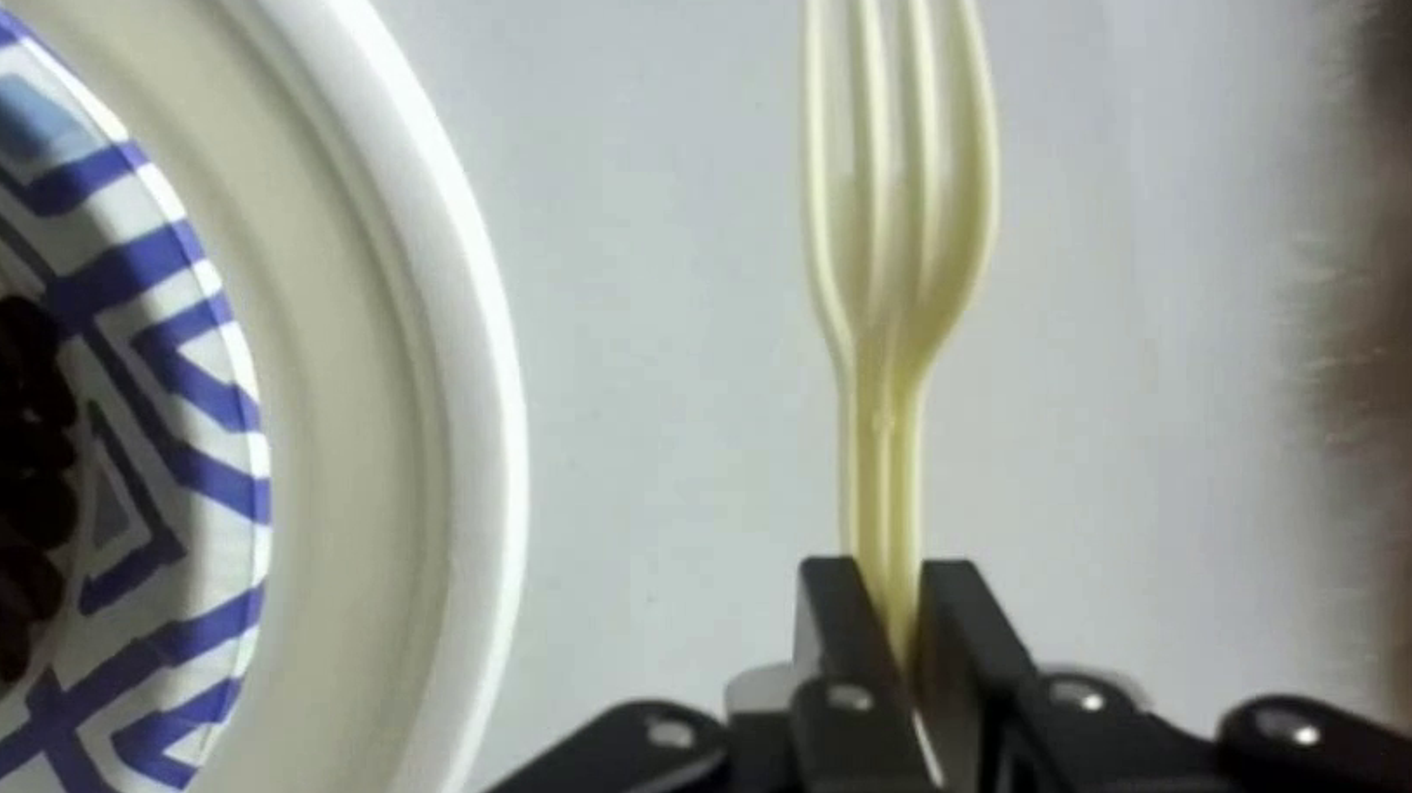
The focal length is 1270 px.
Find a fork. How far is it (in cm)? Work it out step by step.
Position in the image: (893, 245)
Edges: (813, 295), (971, 295)
Size in the image = 971 − 813 = 158 px
Physical size ≈ 2.2 cm
Distance from the camera = focal length × physical size / size in the image = 1270 × 2.2 / 158 = 17.7 cm
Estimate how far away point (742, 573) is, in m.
0.227
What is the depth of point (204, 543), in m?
0.157
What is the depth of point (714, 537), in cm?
22.3
